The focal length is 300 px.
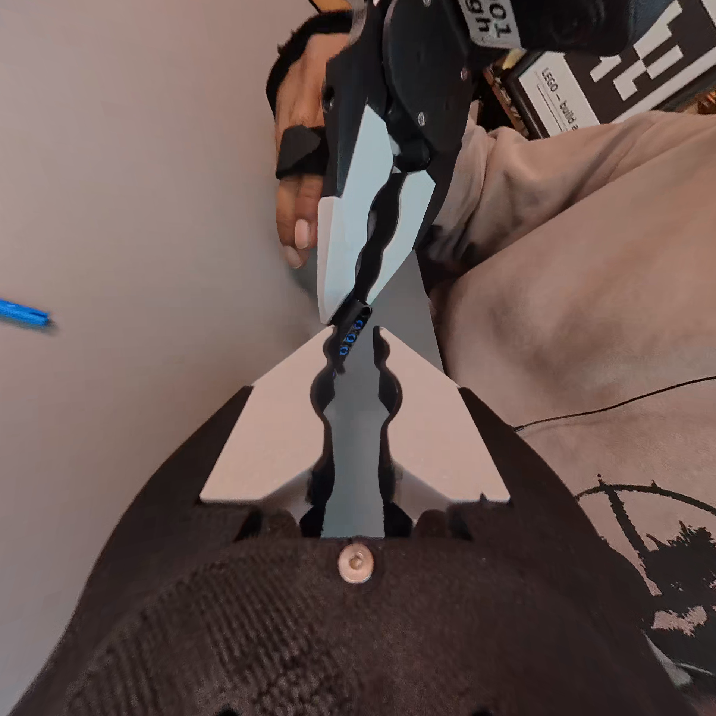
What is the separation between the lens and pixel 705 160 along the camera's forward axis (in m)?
0.224

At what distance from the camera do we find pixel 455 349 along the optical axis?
0.296 meters

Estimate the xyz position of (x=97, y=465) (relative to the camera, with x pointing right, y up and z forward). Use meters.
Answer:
(-0.088, -0.037, 0.102)

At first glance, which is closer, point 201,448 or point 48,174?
point 201,448

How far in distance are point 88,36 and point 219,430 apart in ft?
0.767

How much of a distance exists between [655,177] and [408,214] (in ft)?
0.750

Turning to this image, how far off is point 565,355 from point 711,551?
0.426 feet

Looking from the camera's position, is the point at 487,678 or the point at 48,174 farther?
the point at 48,174

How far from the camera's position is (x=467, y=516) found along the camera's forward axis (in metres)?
0.061

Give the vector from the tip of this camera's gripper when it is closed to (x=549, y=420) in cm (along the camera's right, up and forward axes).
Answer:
(14.5, -6.2, 7.5)

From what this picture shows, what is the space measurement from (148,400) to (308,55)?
7.31 inches

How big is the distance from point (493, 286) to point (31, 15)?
0.335 metres

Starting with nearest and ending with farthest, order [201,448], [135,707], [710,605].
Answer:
[135,707] < [201,448] < [710,605]

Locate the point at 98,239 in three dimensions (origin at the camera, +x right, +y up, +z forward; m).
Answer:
(-0.111, 0.051, 0.128)

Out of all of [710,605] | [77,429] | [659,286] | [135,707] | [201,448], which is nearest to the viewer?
[135,707]

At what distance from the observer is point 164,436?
11.8 centimetres

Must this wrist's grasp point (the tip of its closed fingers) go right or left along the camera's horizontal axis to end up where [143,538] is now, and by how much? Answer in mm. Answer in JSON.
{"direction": "left", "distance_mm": 41}

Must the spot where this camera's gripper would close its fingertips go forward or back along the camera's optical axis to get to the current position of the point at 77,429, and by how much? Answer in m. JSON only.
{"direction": "back", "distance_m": 0.051}

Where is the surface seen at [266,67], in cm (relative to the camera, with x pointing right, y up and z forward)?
(-8.4, 26.4, 27.3)

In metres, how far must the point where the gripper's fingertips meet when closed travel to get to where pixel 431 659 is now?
0.125

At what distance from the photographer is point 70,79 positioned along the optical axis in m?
0.145

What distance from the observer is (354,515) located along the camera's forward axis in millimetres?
162

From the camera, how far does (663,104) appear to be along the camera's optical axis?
1.636ft

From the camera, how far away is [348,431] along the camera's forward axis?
181mm

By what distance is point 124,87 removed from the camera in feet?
0.539

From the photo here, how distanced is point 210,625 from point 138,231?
160mm

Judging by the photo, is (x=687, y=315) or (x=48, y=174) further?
(x=687, y=315)
